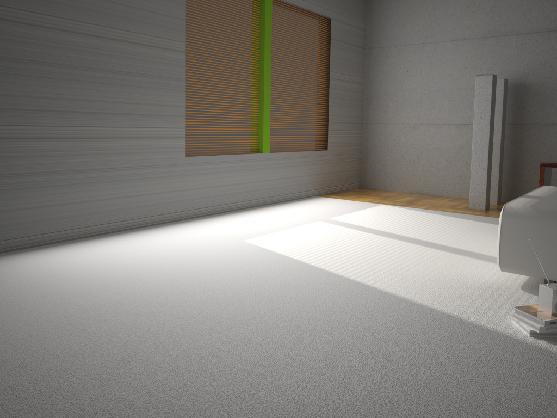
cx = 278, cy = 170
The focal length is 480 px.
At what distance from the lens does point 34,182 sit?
3.79 m

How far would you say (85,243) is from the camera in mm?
3980

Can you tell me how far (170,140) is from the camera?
4.84 m

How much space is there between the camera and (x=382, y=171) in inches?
310

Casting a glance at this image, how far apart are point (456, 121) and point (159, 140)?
4503 mm

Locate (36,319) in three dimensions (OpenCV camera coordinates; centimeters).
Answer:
(-121, 75, 241)

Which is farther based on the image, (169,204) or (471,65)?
(471,65)

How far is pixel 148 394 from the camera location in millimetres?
1758

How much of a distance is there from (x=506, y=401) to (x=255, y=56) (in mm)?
4831

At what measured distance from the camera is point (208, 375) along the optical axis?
6.22 feet

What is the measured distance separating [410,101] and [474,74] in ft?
3.30

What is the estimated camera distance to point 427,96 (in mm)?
7341

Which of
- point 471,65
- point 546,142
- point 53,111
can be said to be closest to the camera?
point 53,111

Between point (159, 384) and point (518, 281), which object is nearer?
point (159, 384)

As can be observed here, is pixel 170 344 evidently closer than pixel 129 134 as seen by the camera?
Yes

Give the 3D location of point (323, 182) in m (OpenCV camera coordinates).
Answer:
(0.68, 0.18, 7.20)

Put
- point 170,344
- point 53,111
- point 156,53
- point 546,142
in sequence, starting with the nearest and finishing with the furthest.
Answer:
point 170,344 < point 53,111 < point 156,53 < point 546,142

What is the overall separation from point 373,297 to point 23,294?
2026mm

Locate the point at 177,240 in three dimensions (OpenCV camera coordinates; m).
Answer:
(-0.88, 0.60, 4.15)

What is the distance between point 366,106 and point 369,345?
617cm

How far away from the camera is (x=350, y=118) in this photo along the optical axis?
7706 millimetres

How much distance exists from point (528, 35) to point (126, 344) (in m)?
6.45

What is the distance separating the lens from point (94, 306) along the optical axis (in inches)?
103
